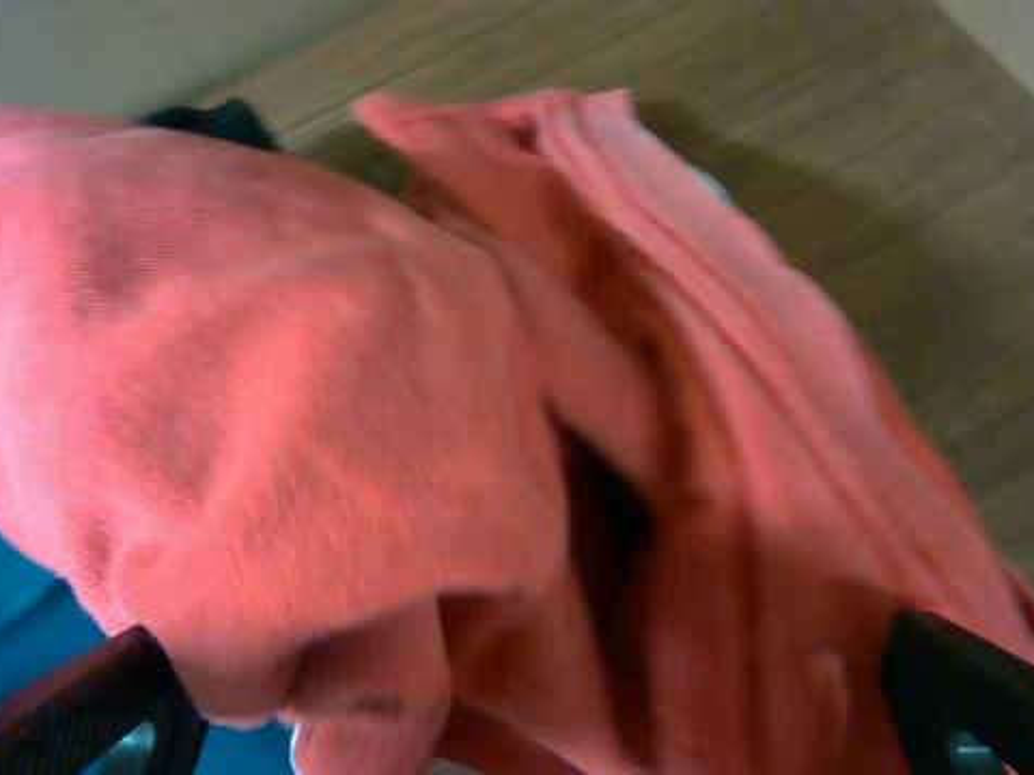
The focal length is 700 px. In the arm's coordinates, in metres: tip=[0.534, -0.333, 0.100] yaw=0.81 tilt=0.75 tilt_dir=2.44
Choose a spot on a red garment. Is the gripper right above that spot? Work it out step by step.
Red garment: pixel (296, 377)
Where the gripper would land: (585, 629)
Gap right in the picture ≈ -0.035 m
Gap up in the picture ≈ 0.033 m
Picture right, in the arm's axes = (cos(yaw), sin(yaw)) = (cos(0.81), sin(0.81)) = (0.689, 0.724)
Picture up, in the arm's axes = (-sin(yaw), cos(yaw)) = (-0.724, 0.689)
Move = gap right × picture right + gap up × picture up = -0.035 × (0.689, 0.724) + 0.033 × (-0.724, 0.689) = (-0.048, -0.003) m
New position = tip + move = (0.534, -0.333) + (-0.048, -0.003) = (0.486, -0.336) m
Distance to move = √((-0.048)² + (-0.003)²) = 0.048 m
Lined up (within 0.02 m)? 0.048 ≥ 0.02, so no
